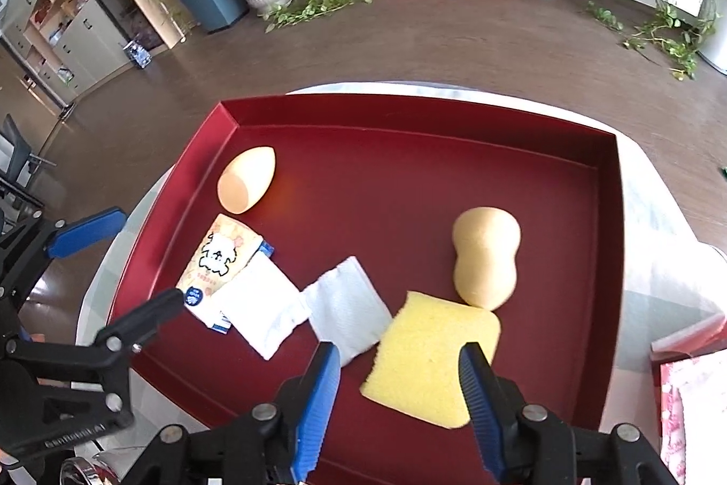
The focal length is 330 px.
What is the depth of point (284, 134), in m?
0.278
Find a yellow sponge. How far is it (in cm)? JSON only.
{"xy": [432, 360], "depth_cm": 16.4}
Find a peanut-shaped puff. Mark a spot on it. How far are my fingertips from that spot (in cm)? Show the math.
Where the fingertips would meet: at (400, 358), depth ≈ 12.9 cm
Peanut-shaped puff: at (485, 263), depth ≈ 16.8 cm
Ahead = object depth − fingertip depth = 16.8 − 12.9 = 3.9 cm
Right of the fingertips ≈ 4.5 cm
Down from the fingertips ≈ -3.9 cm
Distance = √(ahead² + right² + down²) = √(3.9² + 4.5² + (-3.9)²) = 7.1 cm
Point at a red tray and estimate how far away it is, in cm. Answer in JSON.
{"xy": [608, 238], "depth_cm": 17.6}
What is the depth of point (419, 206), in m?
0.226
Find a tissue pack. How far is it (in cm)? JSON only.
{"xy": [221, 260], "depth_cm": 21.0}
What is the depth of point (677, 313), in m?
0.167
